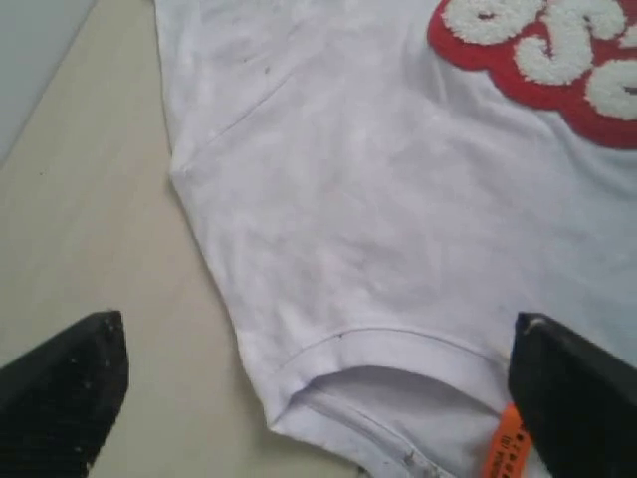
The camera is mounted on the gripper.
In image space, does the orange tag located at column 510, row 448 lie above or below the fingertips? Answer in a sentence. The orange tag located at column 510, row 448 appears below the fingertips in the image.
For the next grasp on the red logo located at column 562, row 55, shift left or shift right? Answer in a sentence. Relative to the end effector, the red logo located at column 562, row 55 falls on the right.
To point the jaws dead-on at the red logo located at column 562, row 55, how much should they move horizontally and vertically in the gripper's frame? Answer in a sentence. The alignment correction needed for the red logo located at column 562, row 55 in the gripper's frame is 10.9 cm to the right and 6.2 cm up.
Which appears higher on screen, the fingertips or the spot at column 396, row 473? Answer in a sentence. The fingertips are higher in the picture.
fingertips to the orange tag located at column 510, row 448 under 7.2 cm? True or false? false
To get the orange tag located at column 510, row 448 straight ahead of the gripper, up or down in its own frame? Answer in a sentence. For pointing at the orange tag located at column 510, row 448, the required vertical shift in the gripper frame is down.
